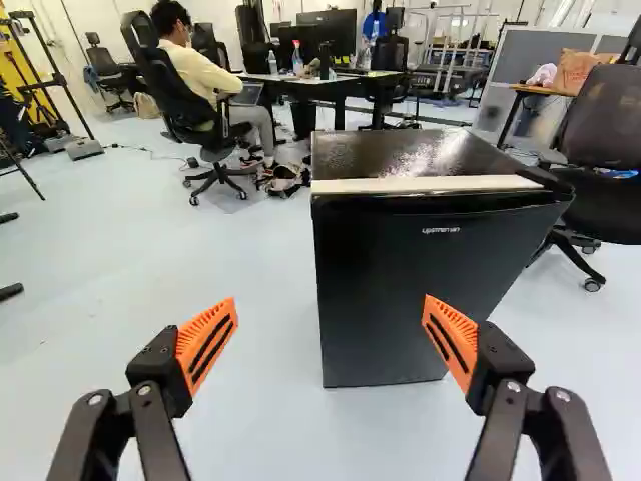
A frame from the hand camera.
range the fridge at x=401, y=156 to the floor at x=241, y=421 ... 97.7 cm
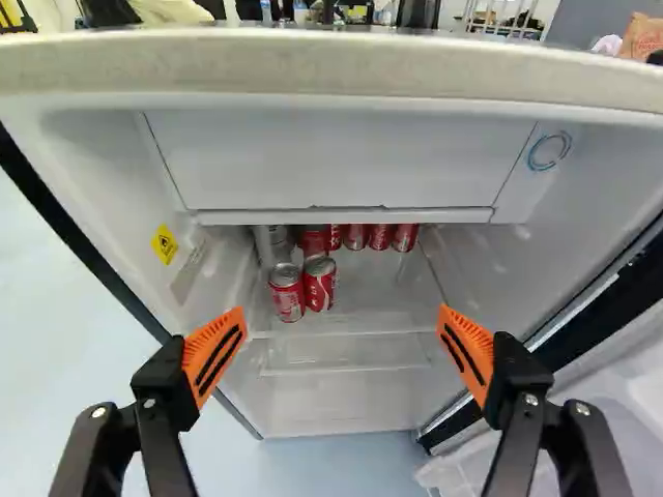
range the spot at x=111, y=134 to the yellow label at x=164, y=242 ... 9.7 cm
